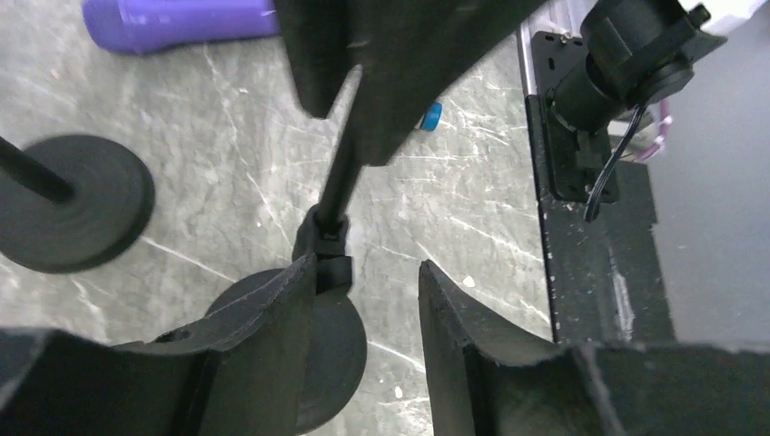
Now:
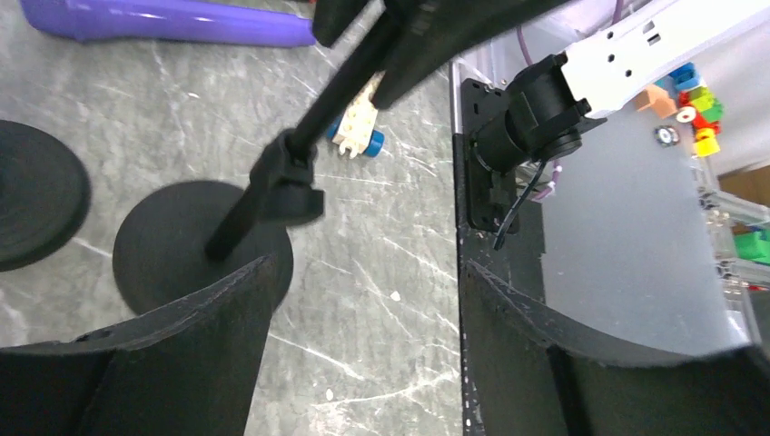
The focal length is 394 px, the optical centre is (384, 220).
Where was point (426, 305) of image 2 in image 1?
[506, 291]
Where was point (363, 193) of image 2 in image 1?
[424, 170]
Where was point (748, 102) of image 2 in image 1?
out of view
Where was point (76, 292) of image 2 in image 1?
[145, 288]
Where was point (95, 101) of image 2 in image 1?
[156, 108]
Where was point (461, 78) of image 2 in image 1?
[531, 33]
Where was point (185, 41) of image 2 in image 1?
[233, 40]
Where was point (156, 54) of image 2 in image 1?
[208, 56]
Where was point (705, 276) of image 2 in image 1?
out of view
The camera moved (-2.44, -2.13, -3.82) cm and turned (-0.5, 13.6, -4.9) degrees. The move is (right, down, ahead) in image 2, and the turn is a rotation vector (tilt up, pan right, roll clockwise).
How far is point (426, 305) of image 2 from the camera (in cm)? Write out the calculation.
In image 1: (506, 291)
Lens distortion: small
Corrected for the turn = (506, 291) rotated by (0.5, -13.6, 4.9) degrees = (403, 290)
Shift in x = 403 - 426 = -23 px
Pixels from centre = 403 - 384 = 19 px
Depth = (focal length * move right - pixels from centre * move ahead) / shift = (394 * (-2.44) - 19 * (-3.82)) / (-23) = (-961.36 - (-72.58)) / (-23) = -888.78 / (-23) = 38.6 cm
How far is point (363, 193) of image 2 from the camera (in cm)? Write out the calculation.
In image 1: (424, 170)
Lens distortion: small
Corrected for the turn = (424, 170) rotated by (0.5, -13.6, 4.9) degrees = (334, 166)
Shift in x = 334 - 363 = -29 px
Pixels from centre = 334 - 384 = -50 px
Depth = (focal length * move right - pixels from centre * move ahead) / shift = (394 * (-2.44) - (-50) * (-3.82)) / (-29) = (-961.36 - 191) / (-29) = -1152.36 / (-29) = 39.7 cm
